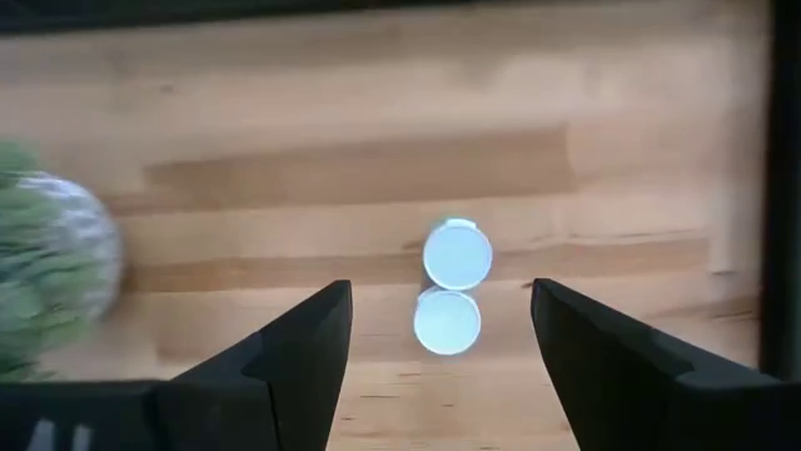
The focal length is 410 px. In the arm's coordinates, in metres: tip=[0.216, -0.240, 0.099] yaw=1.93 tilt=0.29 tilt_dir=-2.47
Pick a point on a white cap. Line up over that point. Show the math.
White cap: at (457, 251)
Going straight down, the gripper lands at: (446, 262)
Gap right in the picture ~ 0.004 m
Gap up in the picture ~ 0.005 m
Picture right, in the arm's axes = (cos(yaw), sin(yaw)) = (cos(1.93), sin(1.93)) = (-0.352, 0.936)
Picture up, in the arm's axes = (-sin(yaw), cos(yaw)) = (-0.936, -0.352)
Move = gap right * picture right + gap up * picture up = 0.004 * (-0.352, 0.936) + 0.005 * (-0.936, -0.352) = (-0.006, 0.002) m
Goal = tip + move = (0.216, -0.240) + (-0.006, 0.002) = (0.210, -0.238) m
Distance to move = sqrt((-0.006)**2 + 0.002**2) = 0.006 m
Lined up before the move (within 0.02 m)? 0.006 < 0.02, so yes
